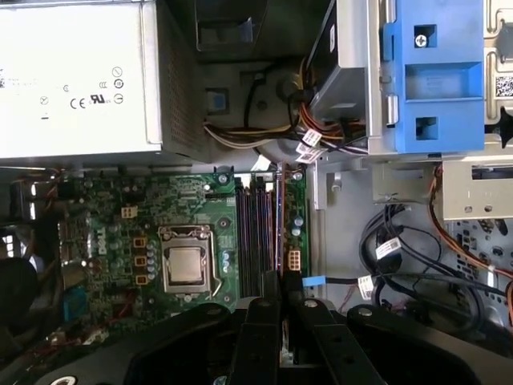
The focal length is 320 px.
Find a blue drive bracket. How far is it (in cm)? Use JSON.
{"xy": [434, 43], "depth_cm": 14.9}
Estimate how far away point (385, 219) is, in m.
0.298
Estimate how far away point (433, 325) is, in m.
0.289
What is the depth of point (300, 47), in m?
0.275
